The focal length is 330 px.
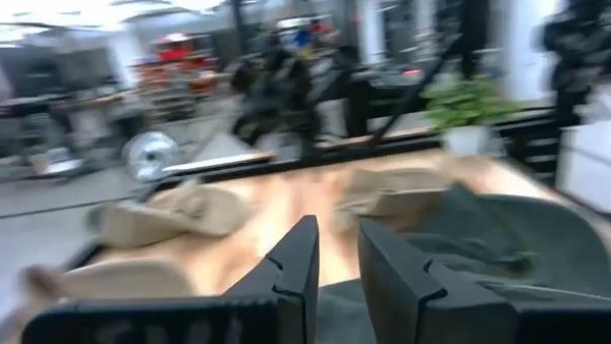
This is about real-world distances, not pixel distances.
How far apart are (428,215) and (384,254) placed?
0.41 m

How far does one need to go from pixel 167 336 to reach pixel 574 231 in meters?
0.45

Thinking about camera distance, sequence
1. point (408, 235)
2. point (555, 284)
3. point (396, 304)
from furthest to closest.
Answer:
point (408, 235) → point (555, 284) → point (396, 304)

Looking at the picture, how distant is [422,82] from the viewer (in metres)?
0.78

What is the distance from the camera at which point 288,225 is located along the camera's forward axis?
59.1 cm

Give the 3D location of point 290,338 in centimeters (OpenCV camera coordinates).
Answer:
(-0.2, 2.4, 4.8)

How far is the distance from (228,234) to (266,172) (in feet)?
0.97

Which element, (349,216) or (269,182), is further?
(269,182)

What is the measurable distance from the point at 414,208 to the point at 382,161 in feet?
1.18

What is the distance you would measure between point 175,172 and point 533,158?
939 millimetres

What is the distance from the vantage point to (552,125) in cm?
78.1

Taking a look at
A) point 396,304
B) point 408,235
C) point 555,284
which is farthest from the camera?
point 408,235

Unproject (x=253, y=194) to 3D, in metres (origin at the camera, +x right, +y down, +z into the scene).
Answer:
(-0.119, 0.052, 0.751)

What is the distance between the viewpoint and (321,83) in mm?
777

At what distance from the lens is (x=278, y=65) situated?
564 mm

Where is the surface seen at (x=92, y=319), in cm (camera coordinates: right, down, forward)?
(-2.3, 1.6, 3.6)

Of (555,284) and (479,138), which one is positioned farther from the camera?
(479,138)

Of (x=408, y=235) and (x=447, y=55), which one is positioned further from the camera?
(x=447, y=55)

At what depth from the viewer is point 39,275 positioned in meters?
0.38

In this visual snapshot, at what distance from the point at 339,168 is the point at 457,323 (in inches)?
30.22

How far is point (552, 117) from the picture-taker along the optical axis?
2.525ft

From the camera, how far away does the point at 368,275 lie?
0.09 m

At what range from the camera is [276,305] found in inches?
1.44
